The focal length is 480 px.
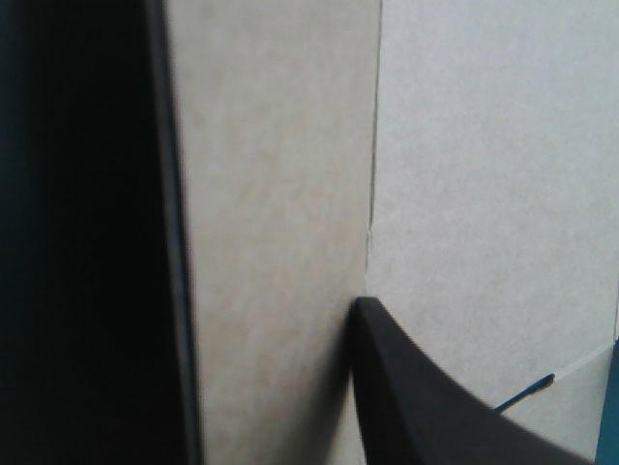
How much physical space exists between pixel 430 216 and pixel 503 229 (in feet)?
0.188

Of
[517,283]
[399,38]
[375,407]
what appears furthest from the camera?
[517,283]

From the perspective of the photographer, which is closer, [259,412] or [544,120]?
[259,412]

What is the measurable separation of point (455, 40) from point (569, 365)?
24.0 cm

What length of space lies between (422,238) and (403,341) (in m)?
0.136

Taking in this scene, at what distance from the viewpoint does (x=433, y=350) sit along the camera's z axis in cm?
24.1

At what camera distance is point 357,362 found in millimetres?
107

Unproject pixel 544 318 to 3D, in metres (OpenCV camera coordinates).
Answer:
(0.146, 0.067, 0.296)

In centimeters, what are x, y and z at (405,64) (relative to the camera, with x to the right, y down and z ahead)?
(4.1, -5.9, 19.7)

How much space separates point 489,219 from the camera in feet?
0.816

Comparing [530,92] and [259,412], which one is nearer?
[259,412]

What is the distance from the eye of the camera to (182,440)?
0.062m

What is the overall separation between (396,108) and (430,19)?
39 millimetres

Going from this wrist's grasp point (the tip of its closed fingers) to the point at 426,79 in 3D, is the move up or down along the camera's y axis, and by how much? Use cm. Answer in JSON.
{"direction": "up", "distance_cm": 8.6}

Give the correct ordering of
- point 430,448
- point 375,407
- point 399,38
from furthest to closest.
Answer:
point 399,38
point 375,407
point 430,448

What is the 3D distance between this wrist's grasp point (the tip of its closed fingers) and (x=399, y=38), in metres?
0.128

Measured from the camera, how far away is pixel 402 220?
21.5 centimetres

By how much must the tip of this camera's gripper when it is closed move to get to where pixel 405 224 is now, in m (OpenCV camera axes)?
(0.044, -0.024, 0.097)

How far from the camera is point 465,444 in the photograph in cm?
6.2

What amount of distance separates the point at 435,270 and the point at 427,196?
0.039m

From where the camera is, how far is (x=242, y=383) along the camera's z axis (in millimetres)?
75

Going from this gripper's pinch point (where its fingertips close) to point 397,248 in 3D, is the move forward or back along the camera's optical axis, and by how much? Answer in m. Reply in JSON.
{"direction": "forward", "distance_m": 0.096}

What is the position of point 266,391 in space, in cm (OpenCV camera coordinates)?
(-0.7, 3.2, 8.3)

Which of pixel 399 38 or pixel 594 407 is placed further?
pixel 594 407

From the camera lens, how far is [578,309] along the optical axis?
12.51 inches

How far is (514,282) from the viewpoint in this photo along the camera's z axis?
27.1cm
